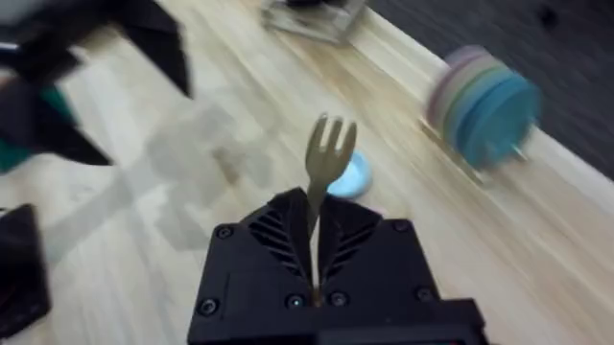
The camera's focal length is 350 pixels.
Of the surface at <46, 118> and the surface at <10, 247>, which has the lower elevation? the surface at <10, 247>
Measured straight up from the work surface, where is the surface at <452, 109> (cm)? around 8.8cm
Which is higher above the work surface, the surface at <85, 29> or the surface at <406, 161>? the surface at <85, 29>
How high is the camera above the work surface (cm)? around 44.0cm
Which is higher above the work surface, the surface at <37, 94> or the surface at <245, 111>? the surface at <37, 94>
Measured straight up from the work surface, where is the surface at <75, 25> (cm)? around 27.7cm
